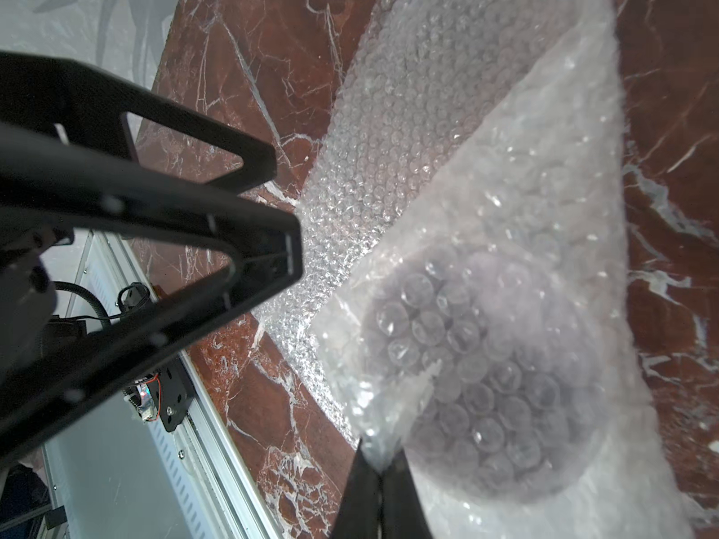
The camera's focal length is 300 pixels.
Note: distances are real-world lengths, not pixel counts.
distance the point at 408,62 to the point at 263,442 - 33.3 cm
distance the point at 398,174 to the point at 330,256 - 8.4 cm
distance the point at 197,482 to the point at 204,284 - 39.1 cm
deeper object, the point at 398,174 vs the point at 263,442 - the point at 263,442
